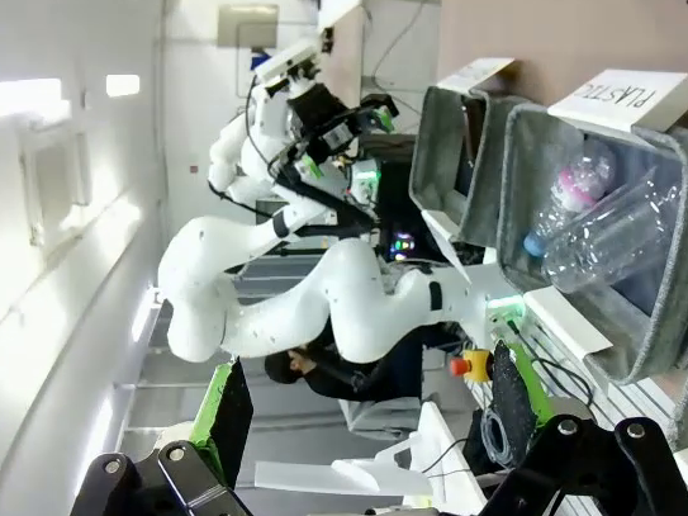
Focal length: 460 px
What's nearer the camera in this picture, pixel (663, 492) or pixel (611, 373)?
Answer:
Pixel (663, 492) sits closer.
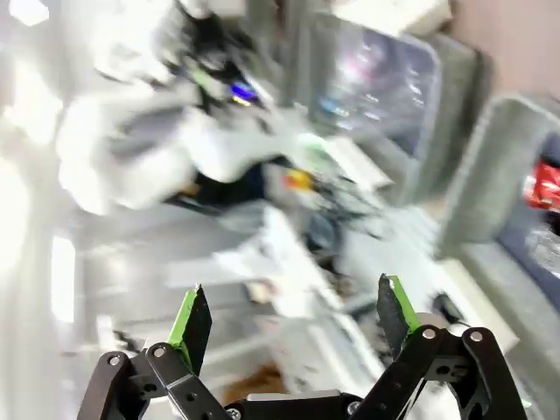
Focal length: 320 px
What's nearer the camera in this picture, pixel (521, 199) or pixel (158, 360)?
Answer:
Pixel (158, 360) sits closer.
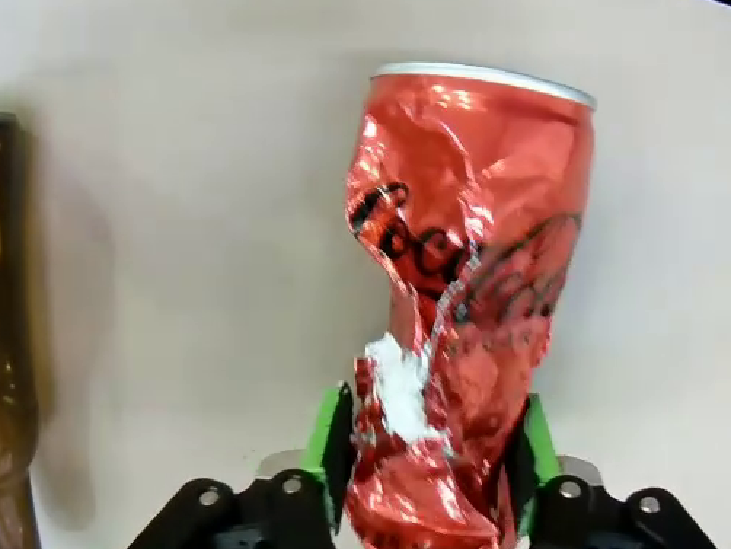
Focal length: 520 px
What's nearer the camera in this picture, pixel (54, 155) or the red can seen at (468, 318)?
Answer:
The red can seen at (468, 318) sits closer.
